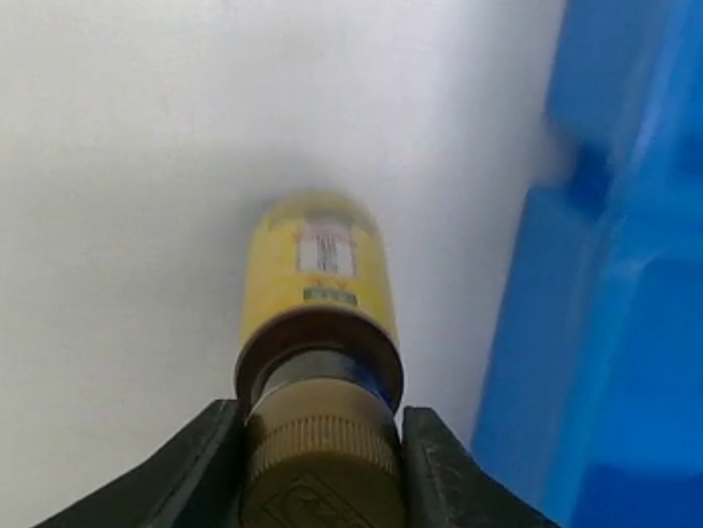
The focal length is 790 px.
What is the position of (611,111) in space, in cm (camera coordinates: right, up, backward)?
(7.8, 4.5, -24.0)

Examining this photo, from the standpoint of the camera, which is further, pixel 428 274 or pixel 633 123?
pixel 428 274

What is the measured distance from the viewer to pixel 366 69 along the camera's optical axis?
30.2cm

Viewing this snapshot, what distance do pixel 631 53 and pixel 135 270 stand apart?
19.8cm

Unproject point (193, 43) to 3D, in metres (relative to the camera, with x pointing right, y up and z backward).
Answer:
(-0.057, 0.080, -0.294)

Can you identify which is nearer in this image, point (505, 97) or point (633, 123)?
point (633, 123)

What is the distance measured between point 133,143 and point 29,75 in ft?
0.14

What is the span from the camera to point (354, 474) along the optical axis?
4.91 inches

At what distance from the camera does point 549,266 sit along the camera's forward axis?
281mm

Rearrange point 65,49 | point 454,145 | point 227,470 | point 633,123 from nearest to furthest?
point 227,470 → point 633,123 → point 65,49 → point 454,145

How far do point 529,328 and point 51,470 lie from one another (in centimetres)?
21.4

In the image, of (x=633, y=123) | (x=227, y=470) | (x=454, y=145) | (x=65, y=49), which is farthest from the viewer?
(x=454, y=145)

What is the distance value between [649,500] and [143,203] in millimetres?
268

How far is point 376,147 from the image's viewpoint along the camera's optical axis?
311 mm

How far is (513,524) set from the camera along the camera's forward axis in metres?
0.09

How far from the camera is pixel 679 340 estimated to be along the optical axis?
1.137 feet

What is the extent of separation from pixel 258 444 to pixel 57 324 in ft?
0.70

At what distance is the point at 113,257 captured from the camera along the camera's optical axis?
0.31 metres

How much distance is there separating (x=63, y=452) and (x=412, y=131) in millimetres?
202

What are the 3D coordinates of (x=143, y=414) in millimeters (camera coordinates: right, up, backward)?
(-89, -65, -335)

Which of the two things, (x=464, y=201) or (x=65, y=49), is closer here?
(x=65, y=49)

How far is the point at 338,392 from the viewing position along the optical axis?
138mm

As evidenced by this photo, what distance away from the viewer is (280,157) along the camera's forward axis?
1.013 feet
